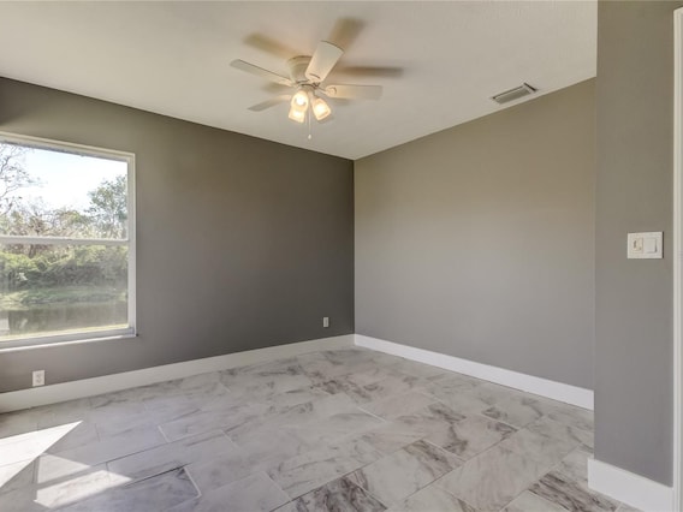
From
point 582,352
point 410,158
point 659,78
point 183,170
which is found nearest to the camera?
point 659,78

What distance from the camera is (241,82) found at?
2.82 m

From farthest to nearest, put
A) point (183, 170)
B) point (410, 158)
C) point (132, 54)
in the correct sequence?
point (410, 158) > point (183, 170) > point (132, 54)

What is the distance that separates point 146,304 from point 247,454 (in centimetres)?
190

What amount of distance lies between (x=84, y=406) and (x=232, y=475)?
1.69 metres

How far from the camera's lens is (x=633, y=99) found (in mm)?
1753

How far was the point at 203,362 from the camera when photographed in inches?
145

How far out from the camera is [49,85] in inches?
114

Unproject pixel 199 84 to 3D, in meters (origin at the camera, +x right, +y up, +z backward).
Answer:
(-1.15, 1.38, -2.87)

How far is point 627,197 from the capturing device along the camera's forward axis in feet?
5.84

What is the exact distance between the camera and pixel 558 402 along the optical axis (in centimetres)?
297

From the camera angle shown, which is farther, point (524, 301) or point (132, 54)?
point (524, 301)

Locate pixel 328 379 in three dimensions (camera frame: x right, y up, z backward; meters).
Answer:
(-0.13, -1.23, -3.57)

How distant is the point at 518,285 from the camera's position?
330cm

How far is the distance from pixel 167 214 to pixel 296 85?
186 centimetres

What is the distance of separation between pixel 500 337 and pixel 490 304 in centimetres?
32

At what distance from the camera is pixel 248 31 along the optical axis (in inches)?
86.9

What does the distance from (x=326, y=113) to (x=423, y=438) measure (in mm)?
2378

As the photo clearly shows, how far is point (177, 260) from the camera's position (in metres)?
3.57

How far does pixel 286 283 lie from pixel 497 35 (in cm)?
318

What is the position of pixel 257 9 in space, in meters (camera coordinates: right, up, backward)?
(-0.47, 1.39, -2.01)

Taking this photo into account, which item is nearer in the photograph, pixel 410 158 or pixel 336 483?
pixel 336 483
